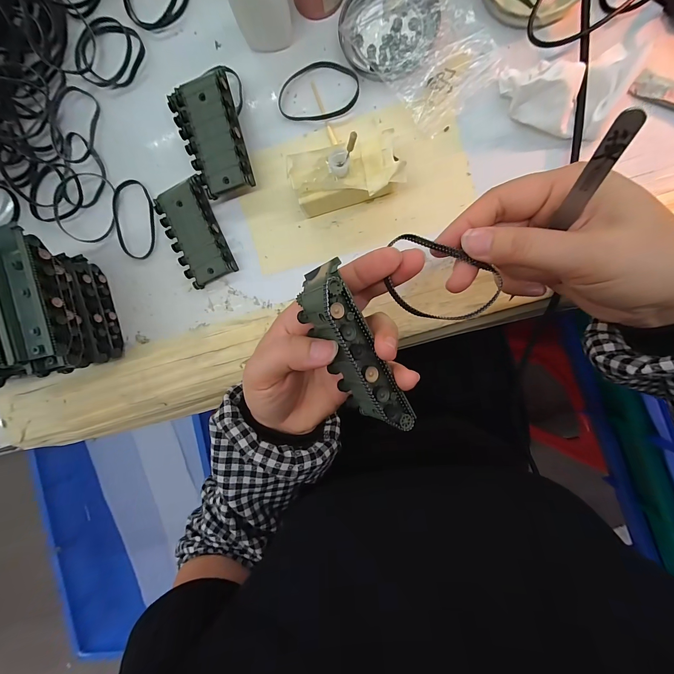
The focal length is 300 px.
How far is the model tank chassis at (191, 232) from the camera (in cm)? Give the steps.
Opposite edges: (173, 186), (216, 279)
Physical size ≈ 9.3 cm
Apparent size = √((216 - 173)² + (279 - 186)²) = 102 px
Depth = focal length · physical size / apparent size = 300 · 9.3 / 102 = 27.4 cm
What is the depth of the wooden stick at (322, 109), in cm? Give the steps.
Opposite edges: (311, 82), (335, 145)
Physical size ≈ 5.8 cm
Apparent size = √((335 - 311)² + (145 - 82)²) = 67 px
Depth = focal length · physical size / apparent size = 300 · 5.8 / 67 = 26.0 cm
